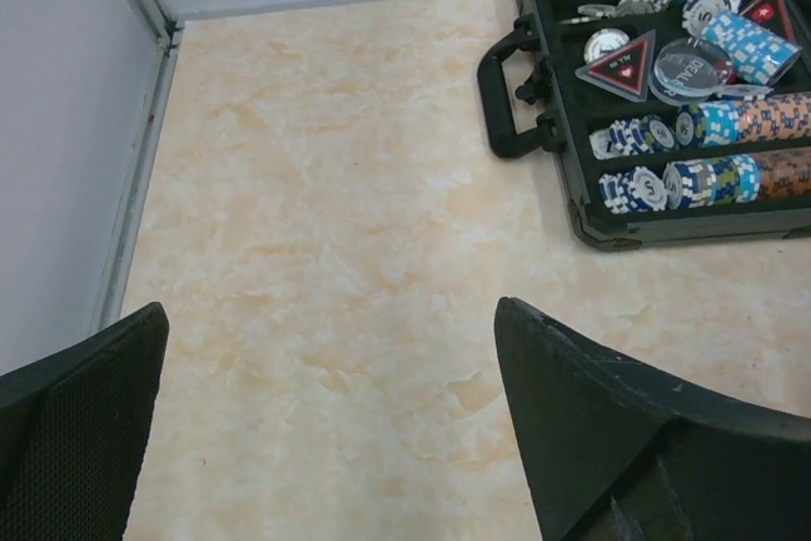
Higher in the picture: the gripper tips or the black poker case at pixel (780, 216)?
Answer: The black poker case at pixel (780, 216) is higher in the picture.
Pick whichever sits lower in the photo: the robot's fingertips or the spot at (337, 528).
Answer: In the photo, the spot at (337, 528) appears lower than the robot's fingertips.
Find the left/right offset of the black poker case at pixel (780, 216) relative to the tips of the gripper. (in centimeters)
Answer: Looks like 34.0 centimeters right.
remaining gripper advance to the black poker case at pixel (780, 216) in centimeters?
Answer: Still 19.7 centimeters.
